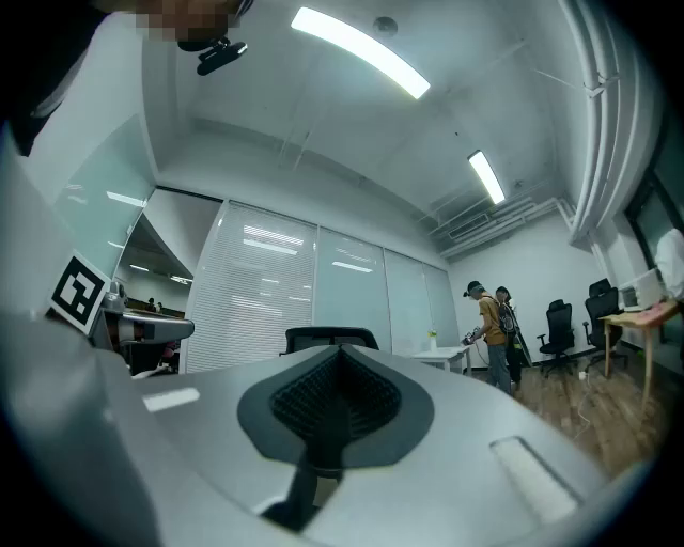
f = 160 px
Question: Are the camera and the headrest near [330, 337] separated by more than 20 centimetres? Return a boolean.
Answer: True

Question: The surface at [459, 239] — depth? Tell me briefly.
Answer: The camera sees the surface at [459, 239] at a depth of 284 centimetres.

Question: Distance of the surface at [289, 126] from camera < 89 centimetres? Return a boolean.
Answer: False

